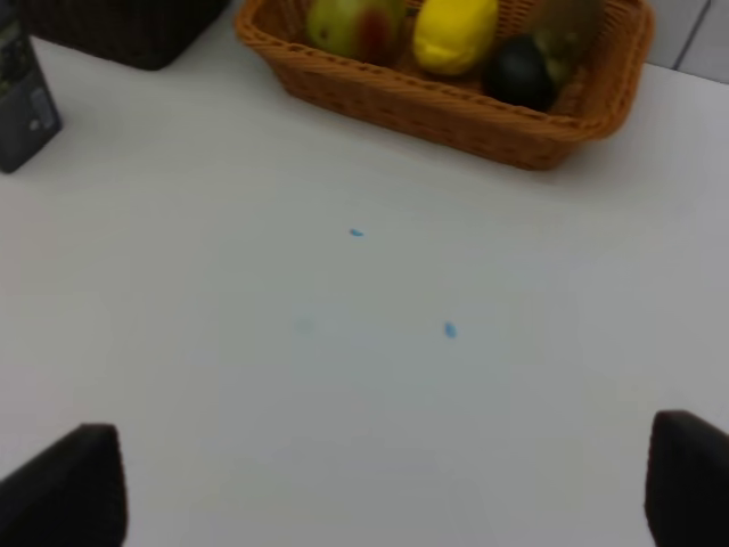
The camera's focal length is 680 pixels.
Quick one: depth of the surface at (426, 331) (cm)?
43.4 centimetres or so.
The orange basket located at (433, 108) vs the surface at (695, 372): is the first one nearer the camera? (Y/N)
N
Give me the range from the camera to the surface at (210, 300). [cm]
Roughly 44.0 centimetres from the viewpoint.
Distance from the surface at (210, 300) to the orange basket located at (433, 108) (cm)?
Around 20.9 centimetres, point to point.
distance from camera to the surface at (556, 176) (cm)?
The depth is 52.4 centimetres.
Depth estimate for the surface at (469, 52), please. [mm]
The surface at (469, 52) sits about 542 millimetres away.
